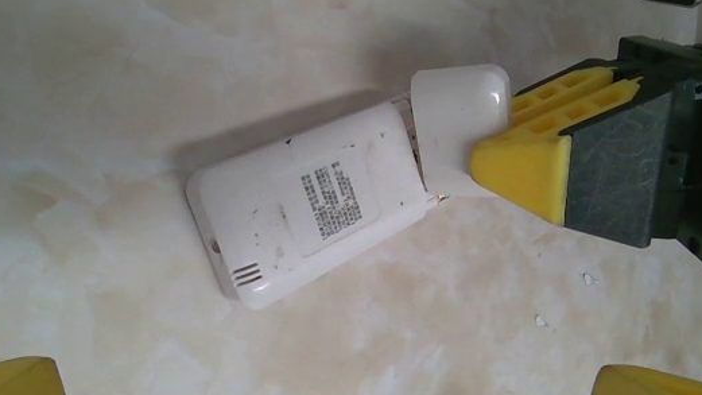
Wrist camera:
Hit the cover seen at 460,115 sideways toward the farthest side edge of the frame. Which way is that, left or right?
left
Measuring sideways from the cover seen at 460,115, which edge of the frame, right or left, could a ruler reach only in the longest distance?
left
